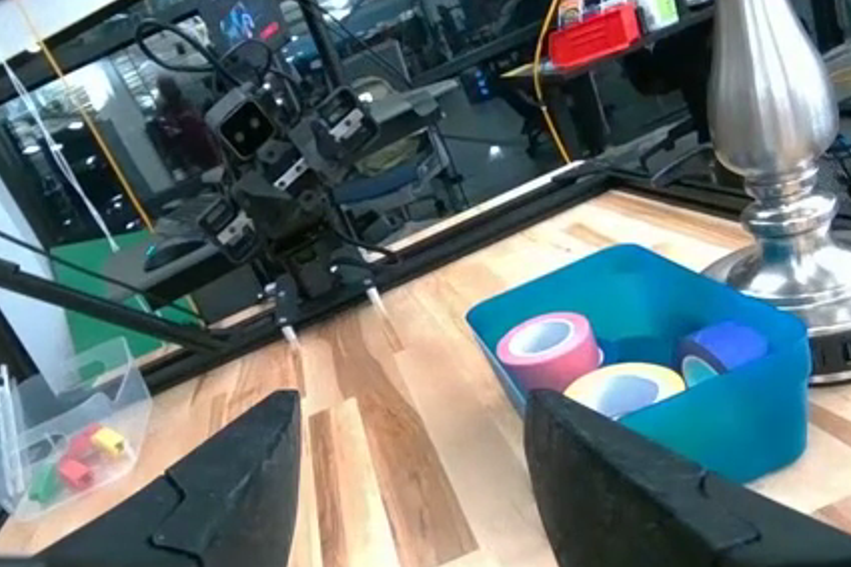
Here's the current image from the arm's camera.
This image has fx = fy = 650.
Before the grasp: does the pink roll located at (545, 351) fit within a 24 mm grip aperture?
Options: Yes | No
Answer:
No
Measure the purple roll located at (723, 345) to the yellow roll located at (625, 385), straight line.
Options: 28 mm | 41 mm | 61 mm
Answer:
61 mm
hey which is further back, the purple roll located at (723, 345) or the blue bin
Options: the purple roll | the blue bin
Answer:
the purple roll
